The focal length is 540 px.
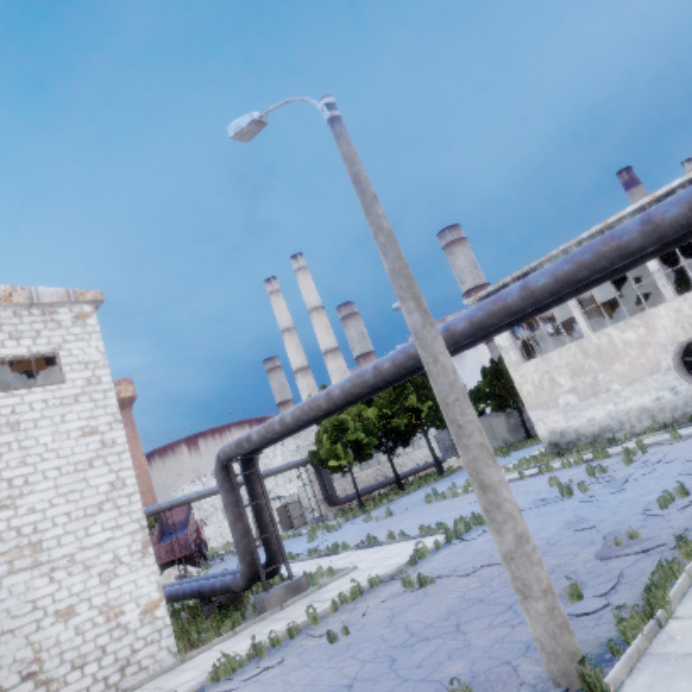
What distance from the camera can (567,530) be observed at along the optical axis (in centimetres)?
1461

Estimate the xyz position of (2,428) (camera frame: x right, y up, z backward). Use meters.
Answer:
(-9.45, -2.26, -14.38)

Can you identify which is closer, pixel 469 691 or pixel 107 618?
pixel 469 691

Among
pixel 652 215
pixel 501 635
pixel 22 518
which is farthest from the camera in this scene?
pixel 22 518

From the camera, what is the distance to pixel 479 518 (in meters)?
19.4

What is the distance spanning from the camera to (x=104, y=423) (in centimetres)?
1621

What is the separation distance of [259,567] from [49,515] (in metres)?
6.59

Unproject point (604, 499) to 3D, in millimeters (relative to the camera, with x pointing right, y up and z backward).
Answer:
(7482, -4445, -16645)

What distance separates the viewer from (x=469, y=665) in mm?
8538

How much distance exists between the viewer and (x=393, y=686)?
8745 mm

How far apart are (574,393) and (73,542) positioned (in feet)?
80.7

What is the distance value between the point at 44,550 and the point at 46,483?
1.74 metres

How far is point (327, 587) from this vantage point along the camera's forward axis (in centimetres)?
1811

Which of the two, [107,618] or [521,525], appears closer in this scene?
[521,525]

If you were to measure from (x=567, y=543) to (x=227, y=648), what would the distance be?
911 cm

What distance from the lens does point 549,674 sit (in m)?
7.08

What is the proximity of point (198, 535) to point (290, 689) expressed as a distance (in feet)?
139

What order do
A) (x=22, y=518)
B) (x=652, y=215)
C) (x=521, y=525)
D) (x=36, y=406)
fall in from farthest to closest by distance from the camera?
(x=36, y=406) > (x=22, y=518) > (x=652, y=215) > (x=521, y=525)

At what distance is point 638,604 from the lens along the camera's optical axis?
314 inches

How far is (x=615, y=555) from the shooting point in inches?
444

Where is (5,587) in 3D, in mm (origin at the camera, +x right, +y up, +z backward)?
(-8447, -5971, -13197)

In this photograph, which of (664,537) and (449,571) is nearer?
(664,537)

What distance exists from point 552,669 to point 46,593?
1242cm
